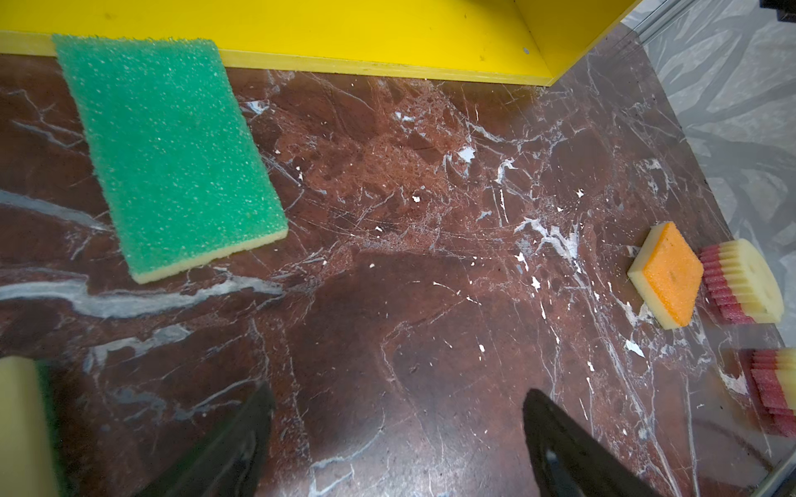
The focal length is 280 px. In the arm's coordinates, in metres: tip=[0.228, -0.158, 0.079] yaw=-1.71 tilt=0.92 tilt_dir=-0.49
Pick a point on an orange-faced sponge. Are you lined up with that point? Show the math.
Orange-faced sponge: at (664, 273)
Spot straight below the gripper: (338, 392)
Error right in the picture ≈ 0.346 m
Error up in the picture ≈ 0.099 m
Picture right, in the arm's axes = (cos(yaw), sin(yaw)) = (cos(-1.71), sin(-1.71)) = (-0.139, -0.990)
Picture up, in the arm's axes = (-sin(yaw), cos(yaw)) = (0.990, -0.139)
Move = error right · picture right + error up · picture up = 0.346 · (-0.139, -0.990) + 0.099 · (0.990, -0.139) = (0.050, -0.356) m
New position = tip + move = (0.228, -0.158) + (0.050, -0.356) = (0.278, -0.514) m
Distance to move = √(0.050² + (-0.356)²) = 0.359 m
Lined up (within 0.02 m)? 0.359 ≥ 0.02, so no
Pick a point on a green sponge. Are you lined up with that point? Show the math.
Green sponge: at (192, 199)
Spot straight below the gripper: (338, 392)
Error right in the picture ≈ -0.083 m
Error up in the picture ≈ 0.083 m
Picture right, in the arm's axes = (cos(yaw), sin(yaw)) = (cos(-1.71), sin(-1.71)) = (-0.139, -0.990)
Picture up, in the arm's axes = (-sin(yaw), cos(yaw)) = (0.990, -0.139)
Move = error right · picture right + error up · picture up = -0.083 · (-0.139, -0.990) + 0.083 · (0.990, -0.139) = (0.094, 0.071) m
New position = tip + move = (0.228, -0.158) + (0.094, 0.071) = (0.322, -0.087) m
Distance to move = √(0.094² + 0.071²) = 0.118 m
Lined up (within 0.02 m)? 0.118 ≥ 0.02, so no
